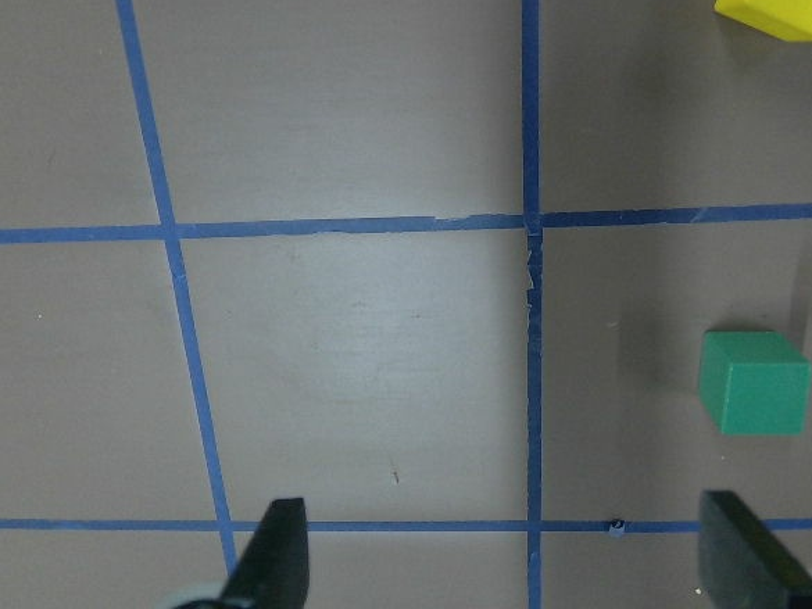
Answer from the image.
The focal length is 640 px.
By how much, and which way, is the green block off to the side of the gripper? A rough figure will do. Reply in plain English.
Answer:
Probably 17cm to the right.
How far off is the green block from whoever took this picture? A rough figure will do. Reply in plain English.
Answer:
Estimated at 39cm.
